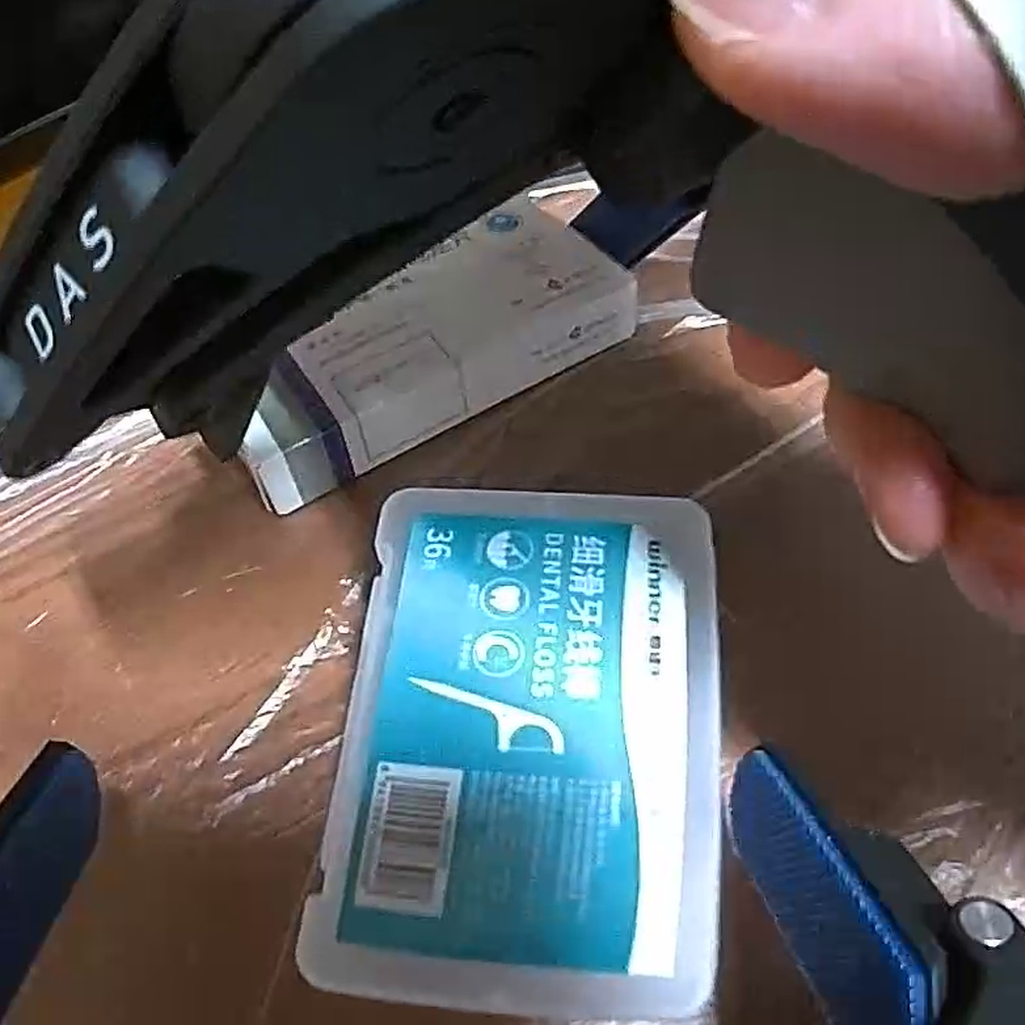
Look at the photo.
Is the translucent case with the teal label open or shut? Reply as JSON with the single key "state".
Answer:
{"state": "shut"}
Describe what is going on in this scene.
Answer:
A translucent case with a teal and white label lies on a shiny brown surface between two blue gripper fingers. Behind it is a white box with a purple band, partly hidden by a black device marked "DAS". A person's hand is holding a dark grey grip at the upper right.
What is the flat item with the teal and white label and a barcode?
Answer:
A case of dental floss picks
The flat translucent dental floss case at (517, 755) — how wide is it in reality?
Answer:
2.1 inches
